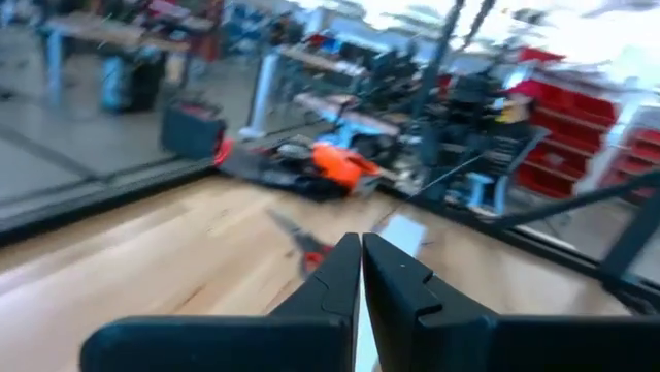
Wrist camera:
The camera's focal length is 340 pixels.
The camera is separated from the spot at (637,29) by 10 feet.
The distance from the camera to the spot at (589,273) comes out to 2 feet.
Along the camera's viewing axis, the spot at (640,29) is 10 feet out.
From the lens, the spot at (612,126) is about 11 feet away.
